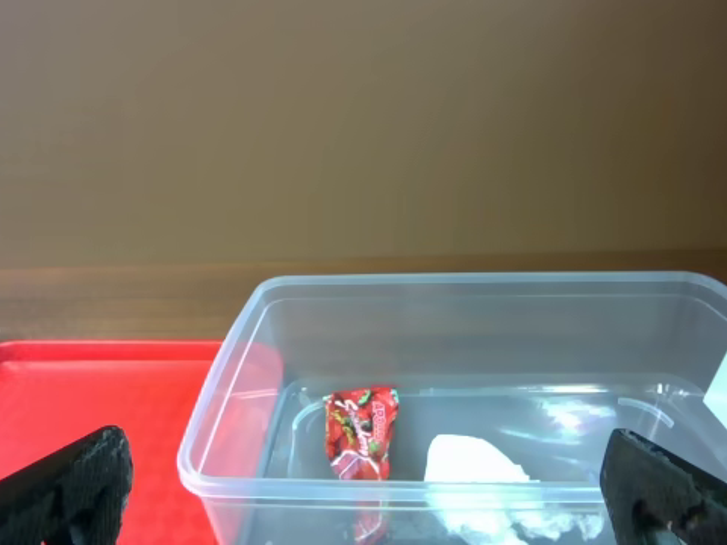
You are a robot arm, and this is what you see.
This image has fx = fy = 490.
the small red printed snack wrapper distance (gripper tips) - 251 mm
